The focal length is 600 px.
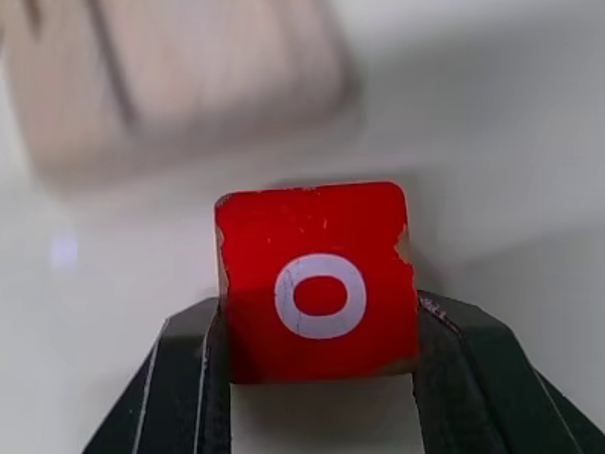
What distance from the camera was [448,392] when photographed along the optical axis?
7.7 centimetres

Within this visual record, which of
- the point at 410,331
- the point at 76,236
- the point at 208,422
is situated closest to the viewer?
the point at 208,422

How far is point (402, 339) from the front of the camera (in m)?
0.092

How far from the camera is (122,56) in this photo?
0.431 feet

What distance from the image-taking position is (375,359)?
3.62 inches

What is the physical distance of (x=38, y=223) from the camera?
123 millimetres

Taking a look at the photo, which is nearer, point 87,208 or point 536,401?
point 536,401

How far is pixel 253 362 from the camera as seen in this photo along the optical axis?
9.2 centimetres

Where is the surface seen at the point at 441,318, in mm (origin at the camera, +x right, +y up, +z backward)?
(19, -13, -84)

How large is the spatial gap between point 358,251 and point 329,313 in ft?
0.036

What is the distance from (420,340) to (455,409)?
17mm

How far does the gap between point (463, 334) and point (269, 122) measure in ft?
0.232

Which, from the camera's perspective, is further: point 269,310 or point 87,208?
point 87,208

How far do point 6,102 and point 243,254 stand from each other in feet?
0.239

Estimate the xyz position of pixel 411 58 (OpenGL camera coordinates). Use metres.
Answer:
(0.025, 0.038, -0.140)

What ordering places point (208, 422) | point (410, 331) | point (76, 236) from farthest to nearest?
point (76, 236) > point (410, 331) > point (208, 422)

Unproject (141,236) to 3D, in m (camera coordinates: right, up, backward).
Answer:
(-0.033, -0.002, -0.122)

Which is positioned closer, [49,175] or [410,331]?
[410,331]

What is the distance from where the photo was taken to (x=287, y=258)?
9.5cm

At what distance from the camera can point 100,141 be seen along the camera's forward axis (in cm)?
12.7

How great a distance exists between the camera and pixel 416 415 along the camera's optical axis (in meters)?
0.107

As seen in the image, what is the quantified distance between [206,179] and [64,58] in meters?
0.043
